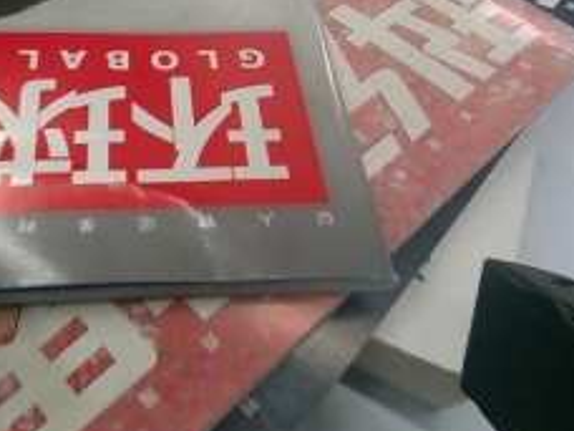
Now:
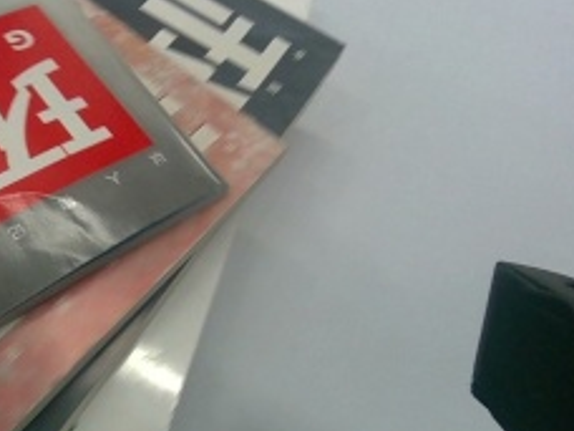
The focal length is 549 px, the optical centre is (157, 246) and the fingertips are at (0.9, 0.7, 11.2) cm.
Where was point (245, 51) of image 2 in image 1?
out of view
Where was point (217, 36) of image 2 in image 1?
out of view
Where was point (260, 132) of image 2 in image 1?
[573, 30]
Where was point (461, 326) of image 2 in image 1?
out of view
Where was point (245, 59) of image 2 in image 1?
out of view
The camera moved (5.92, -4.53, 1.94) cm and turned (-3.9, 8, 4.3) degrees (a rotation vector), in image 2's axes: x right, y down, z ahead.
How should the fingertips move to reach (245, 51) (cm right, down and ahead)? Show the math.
In image 1: out of view, so can't triangulate
Estimated depth ≈ 14.8 cm
Right of the camera = (x - centre x) * depth / focal length = (245 - 157) * 14.8 / 549 = 2.4 cm
Down from the camera = (y - centre y) * depth / focal length = (51 - 246) * 14.8 / 549 = -5.3 cm
Offset = (right, down, depth) - fingertips = (2.4, -5.3, 14.8) - (0.9, 0.7, 11.2) = (1.5, -6.0, 3.6) cm
Between the fingers? no
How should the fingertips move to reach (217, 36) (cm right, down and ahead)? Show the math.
In image 1: out of view, so can't triangulate
Estimated depth ≈ 15.0 cm
Right of the camera = (x - centre x) * depth / focal length = (217 - 157) * 15.0 / 549 = 1.6 cm
Down from the camera = (y - centre y) * depth / focal length = (36 - 246) * 15.0 / 549 = -5.7 cm
Offset = (right, down, depth) - fingertips = (1.6, -5.7, 15.0) - (0.9, 0.7, 11.2) = (0.7, -6.4, 3.8) cm
Between the fingers? no
